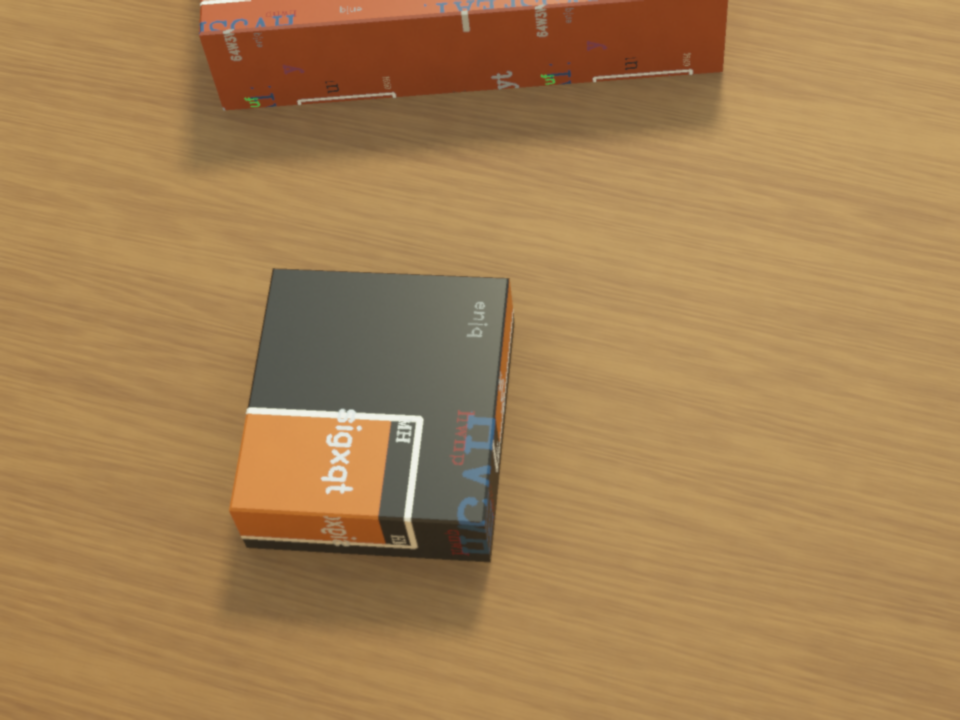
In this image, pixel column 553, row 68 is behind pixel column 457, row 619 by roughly 3.3 inches.
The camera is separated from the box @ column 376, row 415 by 19.8 inches.
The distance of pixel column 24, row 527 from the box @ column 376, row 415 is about 4.5 inches.
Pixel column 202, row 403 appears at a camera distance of 21.3 inches.
